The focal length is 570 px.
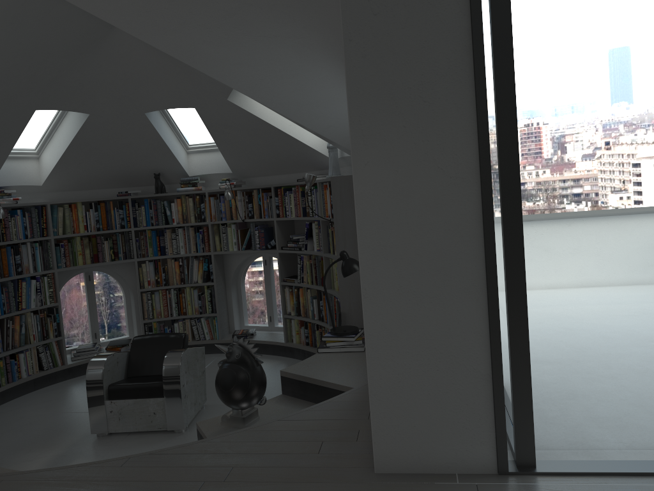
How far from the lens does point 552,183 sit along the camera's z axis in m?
17.5

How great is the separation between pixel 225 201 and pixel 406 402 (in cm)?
490

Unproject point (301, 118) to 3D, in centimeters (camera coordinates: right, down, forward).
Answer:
(-18, -78, 400)

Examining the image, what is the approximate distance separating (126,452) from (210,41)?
10.6ft

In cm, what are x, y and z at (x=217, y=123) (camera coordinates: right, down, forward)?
(-120, -115, 621)

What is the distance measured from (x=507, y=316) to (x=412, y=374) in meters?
0.47

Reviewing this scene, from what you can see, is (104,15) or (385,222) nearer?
(385,222)

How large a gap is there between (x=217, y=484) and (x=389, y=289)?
1147mm

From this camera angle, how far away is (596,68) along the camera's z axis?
54.2ft

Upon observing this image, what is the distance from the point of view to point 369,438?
9.29 ft

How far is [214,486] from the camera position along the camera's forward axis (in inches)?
97.6

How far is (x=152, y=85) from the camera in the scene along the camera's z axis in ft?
18.9

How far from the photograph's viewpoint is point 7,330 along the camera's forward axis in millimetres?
6004

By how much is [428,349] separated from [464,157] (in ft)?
2.68

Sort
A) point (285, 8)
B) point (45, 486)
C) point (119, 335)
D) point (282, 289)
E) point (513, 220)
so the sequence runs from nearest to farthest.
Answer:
point (513, 220)
point (45, 486)
point (285, 8)
point (282, 289)
point (119, 335)

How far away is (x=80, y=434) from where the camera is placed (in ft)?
16.1

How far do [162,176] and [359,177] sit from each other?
17.3 ft

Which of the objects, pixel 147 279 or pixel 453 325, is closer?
pixel 453 325

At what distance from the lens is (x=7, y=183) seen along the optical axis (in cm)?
623

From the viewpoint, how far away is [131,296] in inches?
289

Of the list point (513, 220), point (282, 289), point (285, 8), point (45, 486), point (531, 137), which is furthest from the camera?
point (531, 137)

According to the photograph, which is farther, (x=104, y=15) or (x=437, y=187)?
(x=104, y=15)

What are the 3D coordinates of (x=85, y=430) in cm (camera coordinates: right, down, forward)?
(-213, 178, 499)
